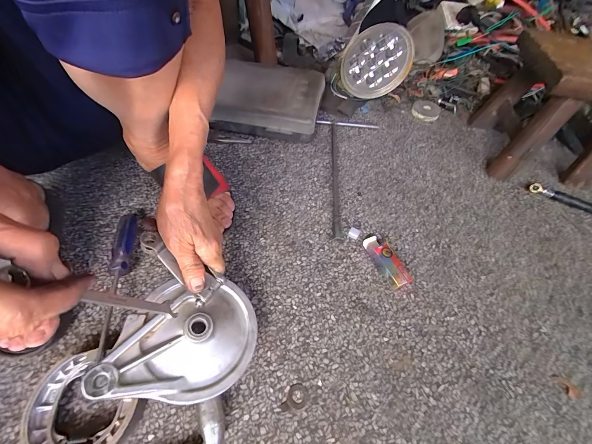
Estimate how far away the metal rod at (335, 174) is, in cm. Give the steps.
Edge pixels: (331, 124), (338, 239)
Real size: about 21.5 cm
Apparent size = sqrt((338 - 331)^2 + (239 - 124)^2) = 115 px
Focal length: about 270 px
Depth = focal length * real size / apparent size = 270 * 21.5 / 115 = 50.5 cm
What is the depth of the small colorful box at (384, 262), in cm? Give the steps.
Edge pixels: (367, 235), (404, 285)
Real size: about 9.1 cm
Apparent size = sqrt((404 - 367)^2 + (285 - 235)^2) = 62 px
Depth = focal length * real size / apparent size = 270 * 9.1 / 62 = 39.6 cm
